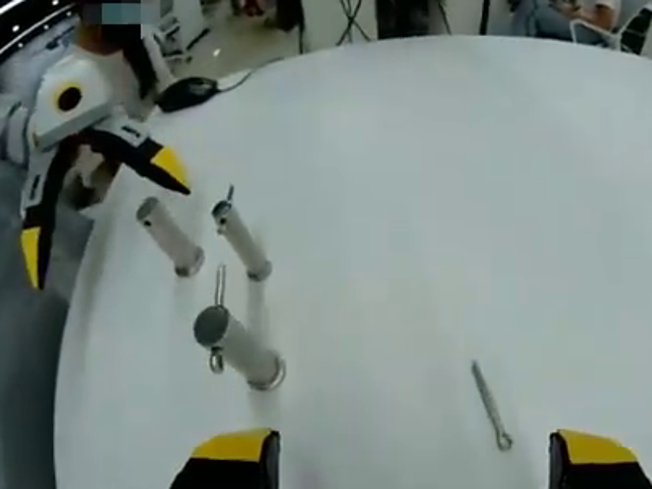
Query: Q: distance between the spot at (x=550, y=360) and the spot at (x=505, y=229) (metres)? Just the number.
Result: 0.099
Query: Pick the farther one: the spot at (x=505, y=462) or the spot at (x=363, y=382).
Result: spot at (x=363, y=382)
Query: Which of the spot at (x=505, y=229) and the spot at (x=489, y=60) is at the front, depth-wise?
Result: spot at (x=505, y=229)
Query: From the camera, how far is the spot at (x=165, y=246) (metres)? Just the number.
Result: 0.221
Query: Depth comparison between the spot at (x=550, y=360) and the spot at (x=206, y=277): which is farther?
Result: spot at (x=206, y=277)
Query: Distance of the spot at (x=489, y=60) relative to the spot at (x=505, y=462) (metres)? Just the number.
Result: 0.483
